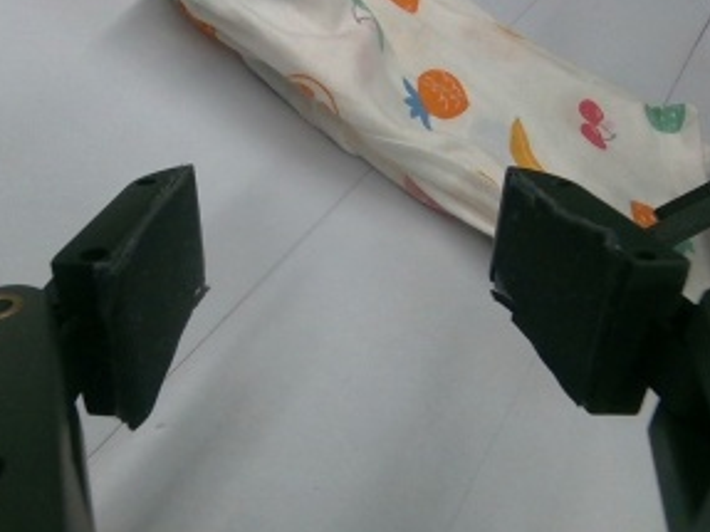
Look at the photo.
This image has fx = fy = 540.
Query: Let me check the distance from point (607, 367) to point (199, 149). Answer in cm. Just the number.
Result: 15.4
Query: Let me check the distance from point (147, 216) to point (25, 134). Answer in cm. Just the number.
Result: 11.9
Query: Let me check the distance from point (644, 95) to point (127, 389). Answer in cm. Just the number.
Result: 31.7
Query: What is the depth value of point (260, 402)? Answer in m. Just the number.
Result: 0.160
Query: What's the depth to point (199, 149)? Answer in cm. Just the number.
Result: 19.2
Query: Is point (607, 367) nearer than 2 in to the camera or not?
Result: No
